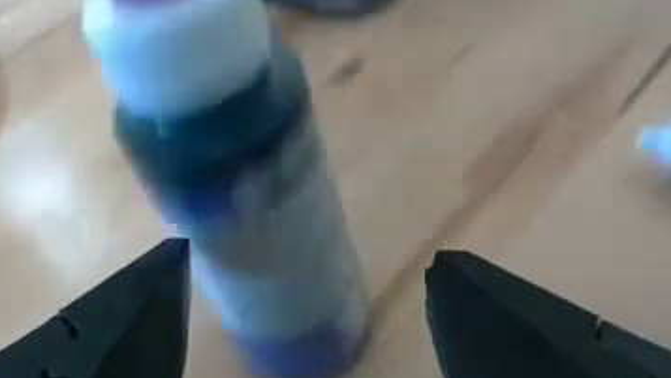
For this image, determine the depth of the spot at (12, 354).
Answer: 6.1 cm.
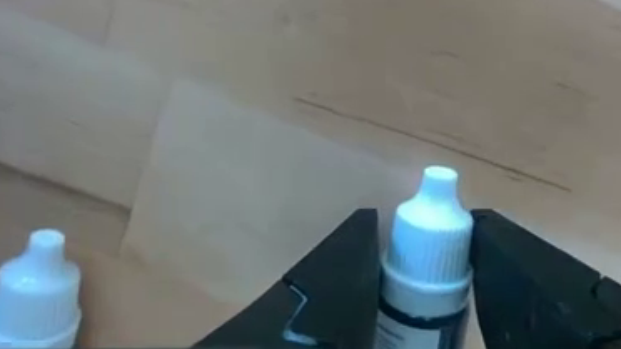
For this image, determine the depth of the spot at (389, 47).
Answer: 9.6 cm.
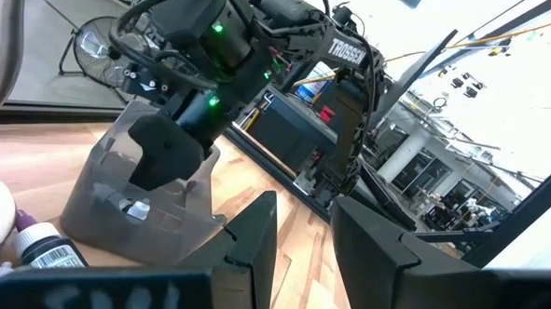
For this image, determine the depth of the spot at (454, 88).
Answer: 360.9 cm.
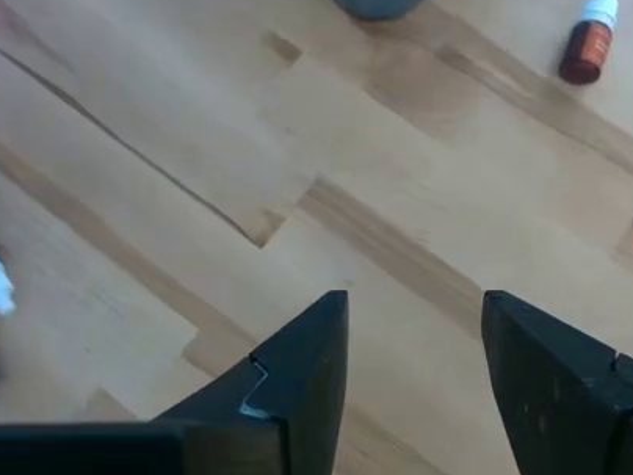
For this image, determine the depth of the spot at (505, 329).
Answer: 9.5 cm.
